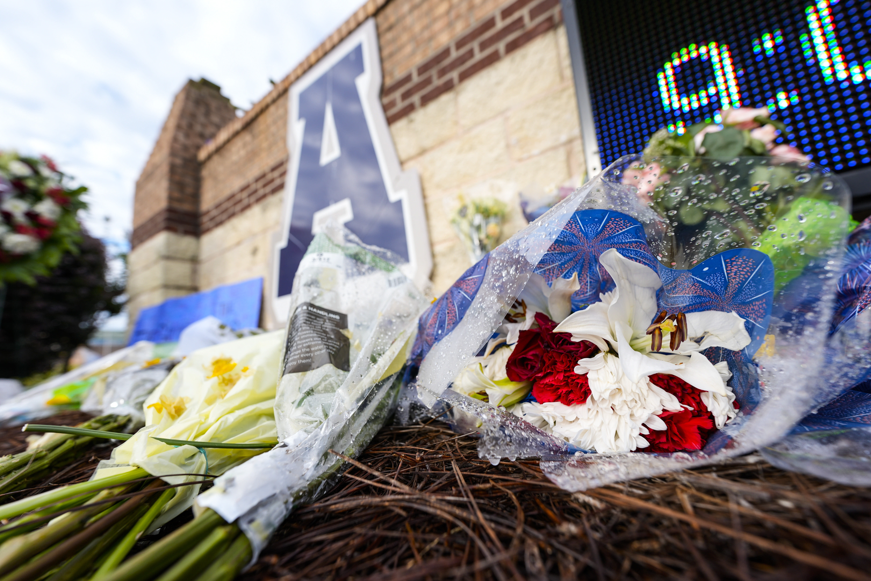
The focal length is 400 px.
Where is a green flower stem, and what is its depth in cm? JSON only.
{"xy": [129, 435], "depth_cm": 33.2}
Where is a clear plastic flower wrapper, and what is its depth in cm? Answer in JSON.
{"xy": [650, 319], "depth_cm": 33.4}
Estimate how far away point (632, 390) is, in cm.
31.3
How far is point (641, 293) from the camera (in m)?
0.329
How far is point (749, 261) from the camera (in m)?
0.314
